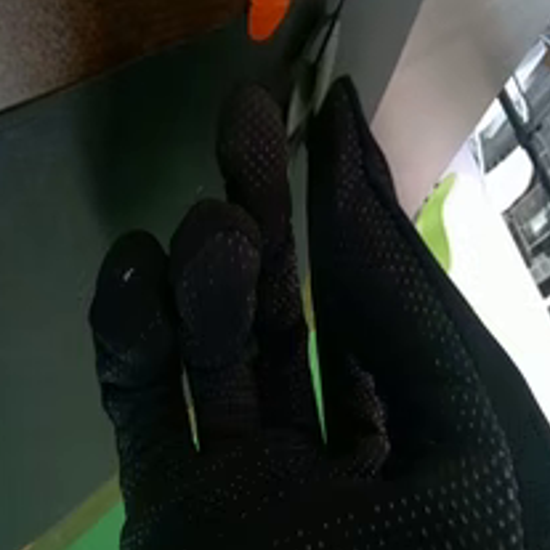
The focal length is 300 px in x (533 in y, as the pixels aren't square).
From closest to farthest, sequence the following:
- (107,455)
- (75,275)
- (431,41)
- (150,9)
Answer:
(150,9) → (75,275) → (431,41) → (107,455)

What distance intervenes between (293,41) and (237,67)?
0.89 inches

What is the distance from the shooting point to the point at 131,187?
0.335 ft

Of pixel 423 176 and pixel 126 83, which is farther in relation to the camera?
pixel 423 176

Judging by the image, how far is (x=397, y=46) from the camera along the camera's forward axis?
0.504 ft

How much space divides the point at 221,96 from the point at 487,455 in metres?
0.09

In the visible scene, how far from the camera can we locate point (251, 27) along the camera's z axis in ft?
0.31

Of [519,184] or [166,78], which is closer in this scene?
[166,78]

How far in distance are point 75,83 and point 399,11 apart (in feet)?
0.43

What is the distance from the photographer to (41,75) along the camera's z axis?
69 mm

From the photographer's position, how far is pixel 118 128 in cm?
8.7

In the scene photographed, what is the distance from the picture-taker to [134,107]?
86 mm

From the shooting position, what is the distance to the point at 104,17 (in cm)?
7.0

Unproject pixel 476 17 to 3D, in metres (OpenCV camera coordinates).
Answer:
(0.128, -0.092, 0.189)

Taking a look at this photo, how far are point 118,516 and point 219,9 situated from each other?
1.535 ft

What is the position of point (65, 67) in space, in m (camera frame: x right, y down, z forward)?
(-0.051, -0.028, 0.071)

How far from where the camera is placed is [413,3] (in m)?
0.14
